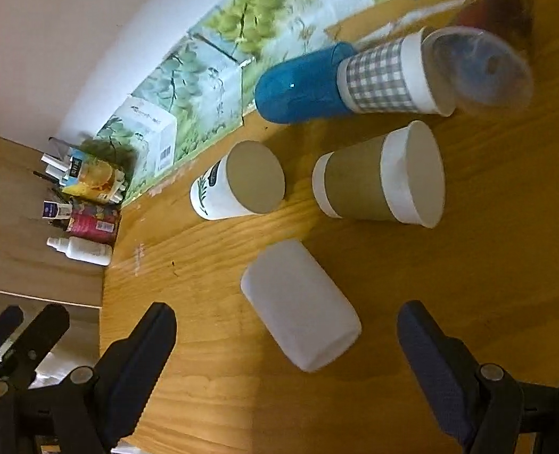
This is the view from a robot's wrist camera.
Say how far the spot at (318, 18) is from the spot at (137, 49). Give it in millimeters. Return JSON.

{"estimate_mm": 248}

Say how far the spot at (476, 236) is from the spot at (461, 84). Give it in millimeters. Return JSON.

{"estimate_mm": 120}

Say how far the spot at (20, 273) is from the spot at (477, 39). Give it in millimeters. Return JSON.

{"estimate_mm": 699}

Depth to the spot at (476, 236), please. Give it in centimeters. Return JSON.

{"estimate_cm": 20.5}

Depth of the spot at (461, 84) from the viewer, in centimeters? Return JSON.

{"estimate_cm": 21.3}

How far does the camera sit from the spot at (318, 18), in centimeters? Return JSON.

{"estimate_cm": 35.9}

